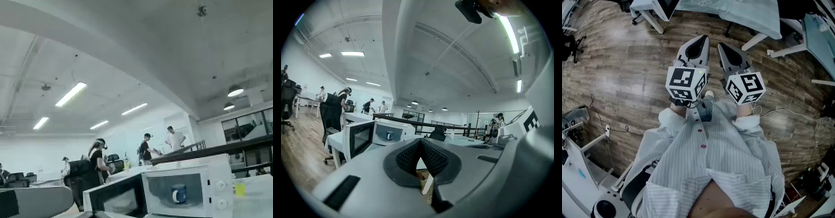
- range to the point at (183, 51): 3.78 m
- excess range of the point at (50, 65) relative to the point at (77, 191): 1.78 m
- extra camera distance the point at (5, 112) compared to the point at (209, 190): 2.62 m
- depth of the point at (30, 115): 4.45 m
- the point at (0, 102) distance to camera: 2.90 m
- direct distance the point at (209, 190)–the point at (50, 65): 3.67 m
